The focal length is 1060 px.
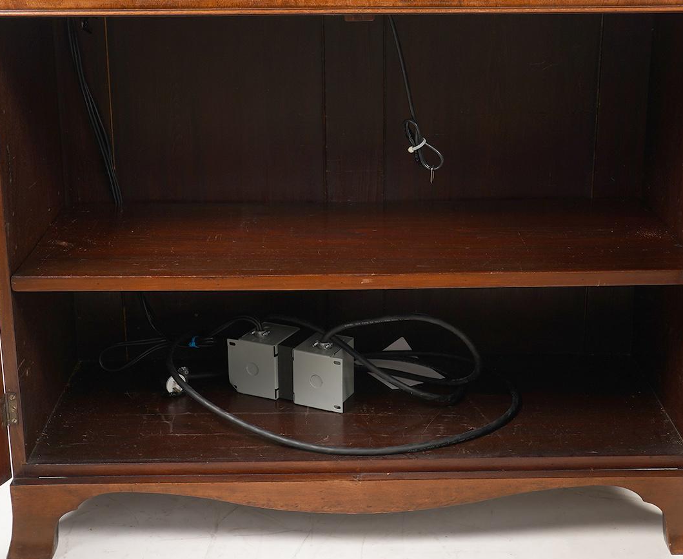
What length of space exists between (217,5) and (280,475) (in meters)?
0.74

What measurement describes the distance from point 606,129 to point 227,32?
0.74 m

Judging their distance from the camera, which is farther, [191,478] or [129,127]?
[129,127]

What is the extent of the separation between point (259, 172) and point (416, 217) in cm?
32

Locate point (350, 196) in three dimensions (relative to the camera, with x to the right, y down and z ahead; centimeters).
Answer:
(2, -16, 205)

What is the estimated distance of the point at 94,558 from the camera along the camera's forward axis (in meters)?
1.72

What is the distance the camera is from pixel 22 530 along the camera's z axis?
5.61ft

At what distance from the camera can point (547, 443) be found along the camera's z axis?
176 cm

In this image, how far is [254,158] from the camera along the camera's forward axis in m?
2.03

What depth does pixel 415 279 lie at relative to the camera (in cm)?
162

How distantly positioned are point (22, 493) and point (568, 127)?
118 cm

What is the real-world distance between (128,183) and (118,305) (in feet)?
0.82

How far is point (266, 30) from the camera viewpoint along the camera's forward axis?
6.44 ft

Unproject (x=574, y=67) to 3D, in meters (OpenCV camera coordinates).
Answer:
(0.44, -0.40, 1.99)

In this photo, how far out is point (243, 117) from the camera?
2006 millimetres

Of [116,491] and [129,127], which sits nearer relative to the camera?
[116,491]

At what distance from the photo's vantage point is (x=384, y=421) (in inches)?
72.8

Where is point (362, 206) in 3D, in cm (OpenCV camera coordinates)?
(4, -14, 202)

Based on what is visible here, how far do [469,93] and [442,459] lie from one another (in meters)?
0.71

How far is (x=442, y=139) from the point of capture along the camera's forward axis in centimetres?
202

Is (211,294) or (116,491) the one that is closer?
(116,491)
